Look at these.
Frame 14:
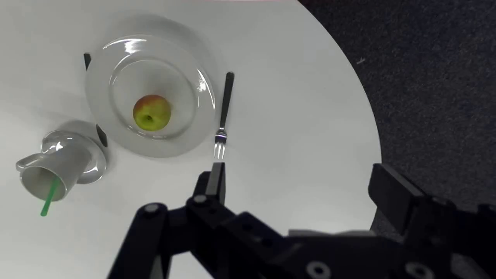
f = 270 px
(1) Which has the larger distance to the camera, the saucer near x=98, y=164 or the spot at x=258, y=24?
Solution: The saucer near x=98, y=164.
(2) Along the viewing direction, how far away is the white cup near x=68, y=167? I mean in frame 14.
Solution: Around 0.529 m.
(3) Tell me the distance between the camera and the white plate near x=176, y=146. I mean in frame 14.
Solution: Around 0.580 m.
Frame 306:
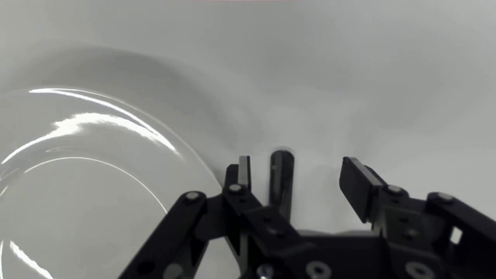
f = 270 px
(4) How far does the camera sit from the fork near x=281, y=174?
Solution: Around 0.179 m.
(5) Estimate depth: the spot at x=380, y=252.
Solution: Around 0.082 m.
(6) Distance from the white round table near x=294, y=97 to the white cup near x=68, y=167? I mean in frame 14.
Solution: Around 0.475 m.
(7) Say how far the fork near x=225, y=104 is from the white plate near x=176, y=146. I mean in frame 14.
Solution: Around 0.144 m.
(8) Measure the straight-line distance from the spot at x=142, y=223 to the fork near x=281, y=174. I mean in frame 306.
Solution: Around 0.106 m.
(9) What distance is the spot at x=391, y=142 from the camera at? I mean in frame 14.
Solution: Around 1.335 m.
